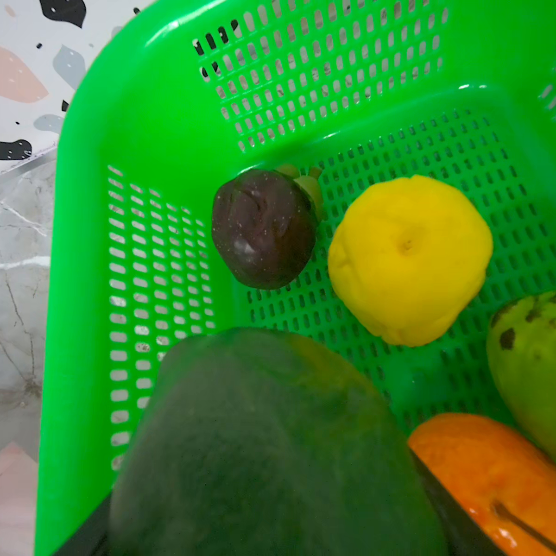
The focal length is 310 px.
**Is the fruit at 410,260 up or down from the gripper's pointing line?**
Up

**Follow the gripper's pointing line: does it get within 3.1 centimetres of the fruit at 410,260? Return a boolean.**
False

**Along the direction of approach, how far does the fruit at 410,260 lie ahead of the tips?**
Roughly 4.4 centimetres

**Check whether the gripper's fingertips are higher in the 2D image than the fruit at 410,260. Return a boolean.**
False

